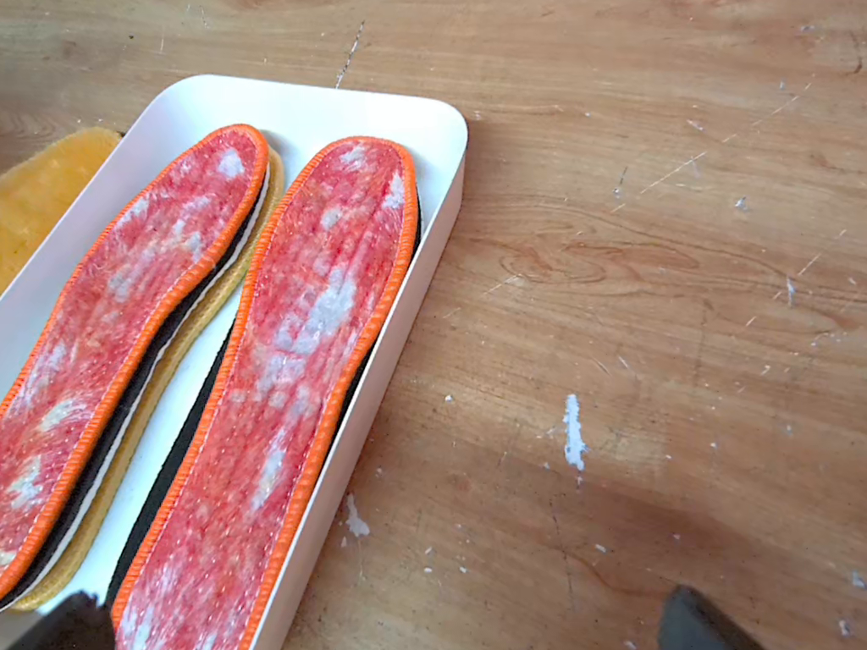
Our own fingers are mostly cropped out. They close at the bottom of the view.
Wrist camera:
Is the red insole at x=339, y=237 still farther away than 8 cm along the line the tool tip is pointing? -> Yes
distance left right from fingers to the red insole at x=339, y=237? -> 0.021 m to the left
